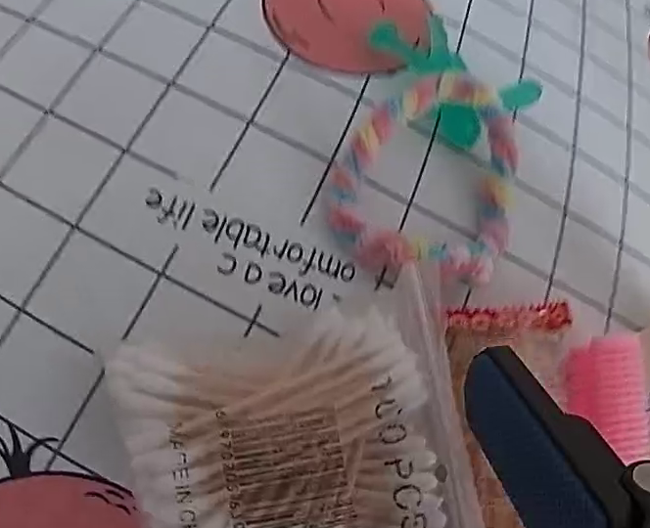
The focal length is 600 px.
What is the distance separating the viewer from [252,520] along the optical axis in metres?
0.119

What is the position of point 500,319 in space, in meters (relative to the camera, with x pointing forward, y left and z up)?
(0.172, -0.052, -0.017)

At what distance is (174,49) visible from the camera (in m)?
0.192

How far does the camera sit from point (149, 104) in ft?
0.599

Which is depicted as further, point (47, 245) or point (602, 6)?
point (602, 6)

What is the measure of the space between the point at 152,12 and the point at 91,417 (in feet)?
0.458

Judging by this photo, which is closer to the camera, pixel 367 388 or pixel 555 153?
pixel 367 388

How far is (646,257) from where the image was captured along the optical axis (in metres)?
0.219

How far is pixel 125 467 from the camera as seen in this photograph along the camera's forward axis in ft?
0.485

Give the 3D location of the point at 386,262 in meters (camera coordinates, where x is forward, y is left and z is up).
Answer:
(0.178, -0.018, 0.000)

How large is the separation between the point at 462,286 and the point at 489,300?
21 millimetres

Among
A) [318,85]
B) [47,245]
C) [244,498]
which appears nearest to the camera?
[244,498]

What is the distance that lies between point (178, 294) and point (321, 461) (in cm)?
6.6

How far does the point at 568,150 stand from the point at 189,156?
0.483ft

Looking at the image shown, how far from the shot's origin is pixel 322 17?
0.699ft

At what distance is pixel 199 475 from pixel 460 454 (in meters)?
0.064

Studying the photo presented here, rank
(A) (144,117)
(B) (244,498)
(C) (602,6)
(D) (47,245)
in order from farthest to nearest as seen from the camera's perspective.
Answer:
(C) (602,6) → (A) (144,117) → (D) (47,245) → (B) (244,498)

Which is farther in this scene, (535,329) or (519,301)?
(519,301)

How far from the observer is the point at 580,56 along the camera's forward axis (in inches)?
9.72

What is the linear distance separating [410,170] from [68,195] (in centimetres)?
11.1

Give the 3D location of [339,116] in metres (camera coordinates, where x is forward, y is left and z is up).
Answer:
(0.200, -0.005, 0.049)

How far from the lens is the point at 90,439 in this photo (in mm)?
147

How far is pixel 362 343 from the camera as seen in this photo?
0.142 metres
